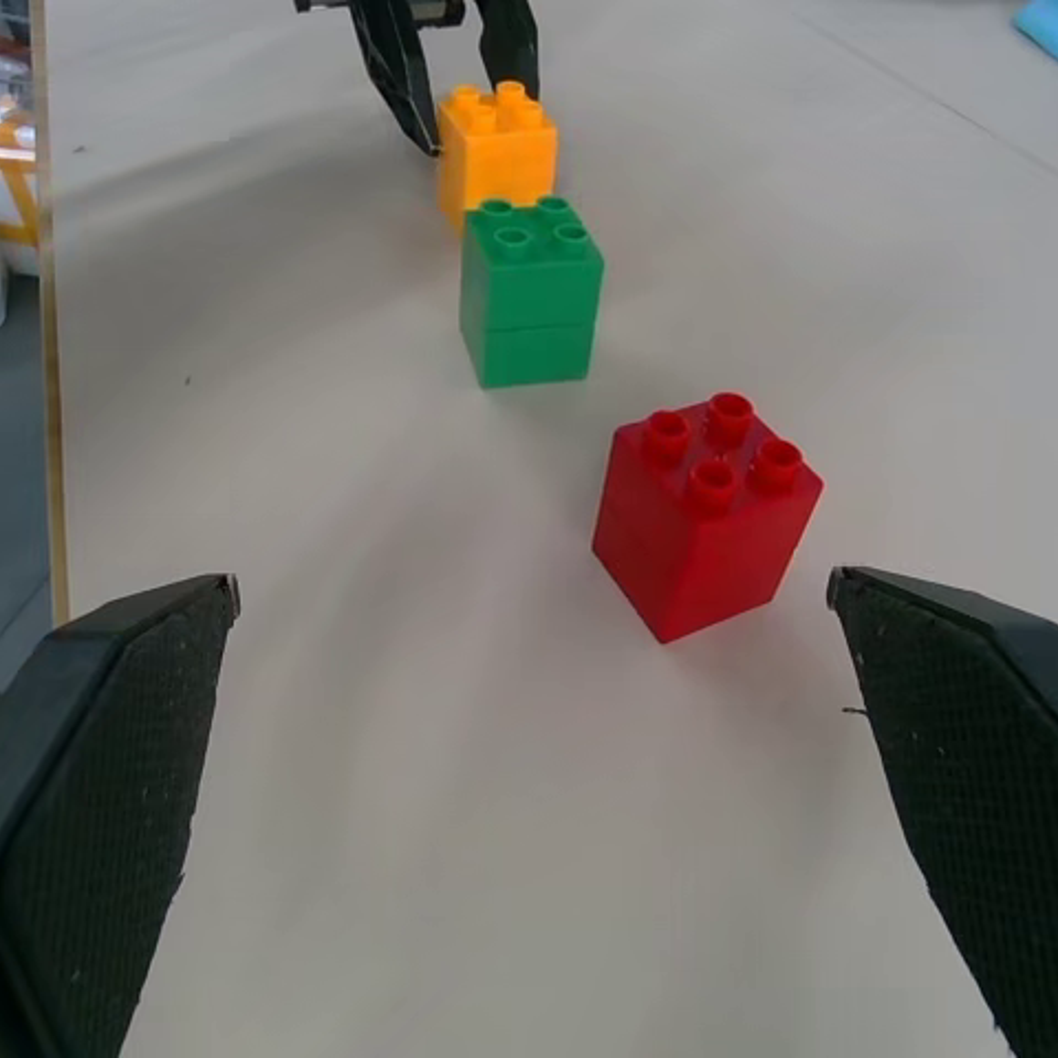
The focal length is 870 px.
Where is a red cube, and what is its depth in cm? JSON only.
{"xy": [710, 519], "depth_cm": 16.9}
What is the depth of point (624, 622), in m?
0.20
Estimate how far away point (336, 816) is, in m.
0.16
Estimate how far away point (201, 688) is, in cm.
9.2
